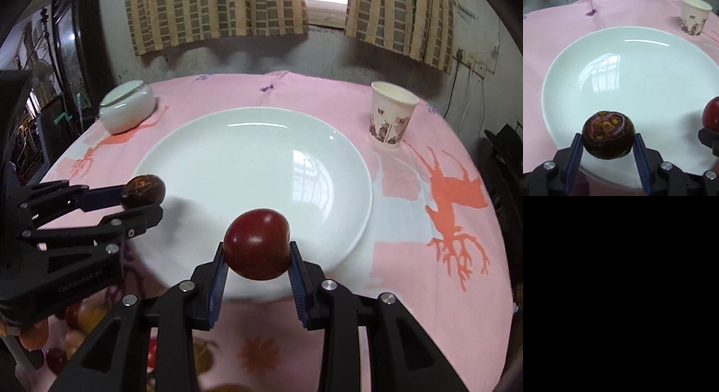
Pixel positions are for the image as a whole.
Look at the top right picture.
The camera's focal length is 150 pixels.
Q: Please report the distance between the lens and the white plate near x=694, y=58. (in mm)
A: 222 mm
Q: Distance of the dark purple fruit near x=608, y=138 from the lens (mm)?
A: 106 mm
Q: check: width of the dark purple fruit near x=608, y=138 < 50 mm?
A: yes
